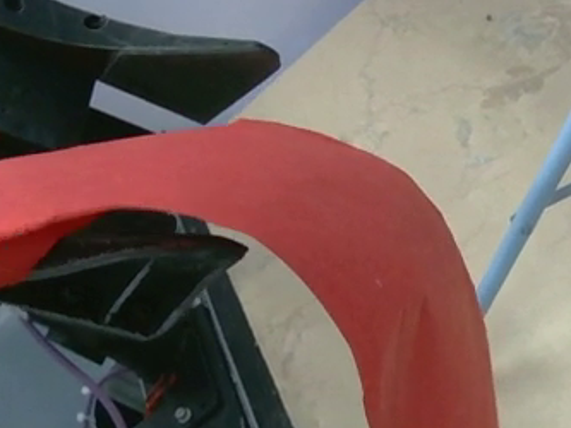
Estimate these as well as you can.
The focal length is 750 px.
farther target (the surface at 324,115, the surface at 498,319):
surface at 324,115
the surface at 563,262 z distance from camera (m):
0.513
spatial distance the surface at 294,83 to the surface at 498,319 (m):
0.437
greater camera distance (the surface at 264,367, the surface at 294,83):
surface at 294,83
depth to the surface at 352,33 (m):
0.848
depth at the surface at 324,118 (m):
0.792
